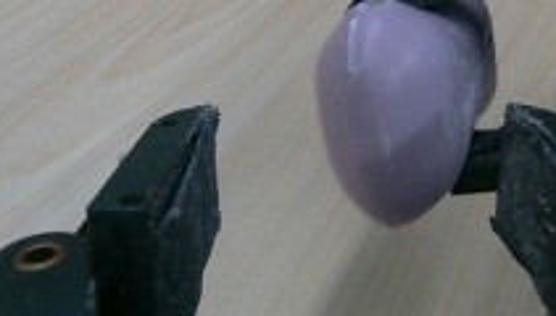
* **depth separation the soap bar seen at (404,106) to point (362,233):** 13.7cm
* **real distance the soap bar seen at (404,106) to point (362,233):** 14.5cm
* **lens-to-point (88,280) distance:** 6.7cm
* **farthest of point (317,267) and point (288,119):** point (288,119)
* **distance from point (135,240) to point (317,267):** 18.1cm
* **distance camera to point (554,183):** 8.1cm
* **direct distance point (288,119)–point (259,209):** 5.4cm
